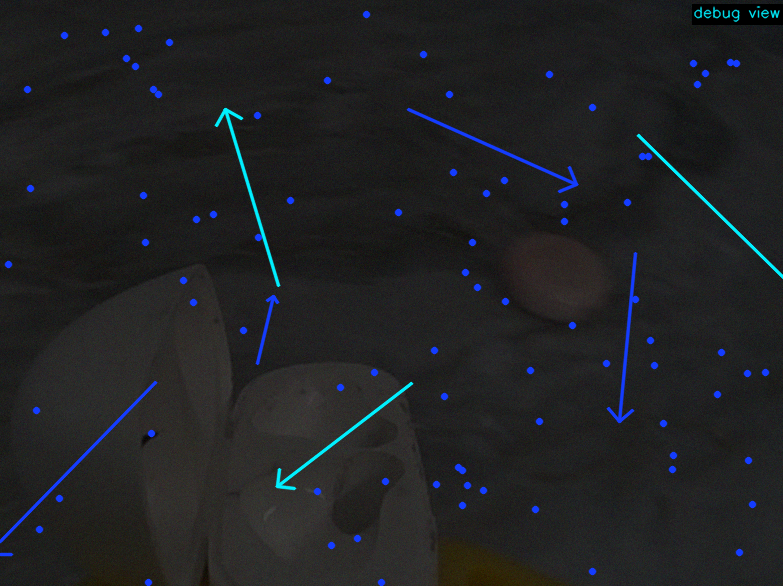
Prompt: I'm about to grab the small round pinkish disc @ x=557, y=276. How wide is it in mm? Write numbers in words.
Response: fifty-three millimetres

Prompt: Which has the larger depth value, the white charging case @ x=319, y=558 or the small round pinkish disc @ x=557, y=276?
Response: the small round pinkish disc

